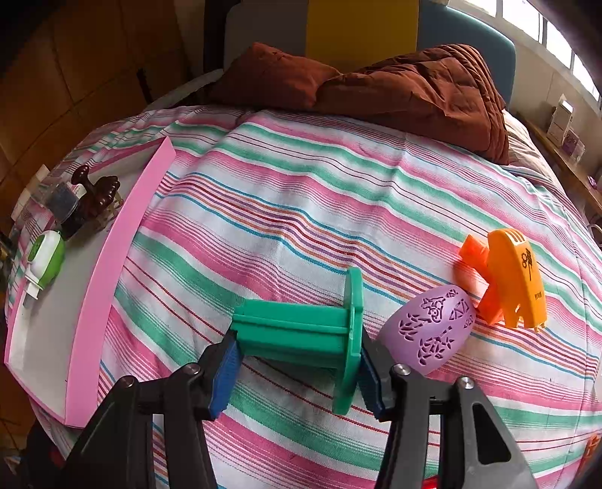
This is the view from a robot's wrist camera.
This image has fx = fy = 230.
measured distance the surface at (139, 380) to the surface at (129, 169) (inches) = 10.6
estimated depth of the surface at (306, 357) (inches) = 3.8
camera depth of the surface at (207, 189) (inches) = 7.4
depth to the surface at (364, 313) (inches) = 5.3
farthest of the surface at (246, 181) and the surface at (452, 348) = surface at (246, 181)
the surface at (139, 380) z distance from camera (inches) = 4.1
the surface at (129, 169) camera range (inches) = 9.2
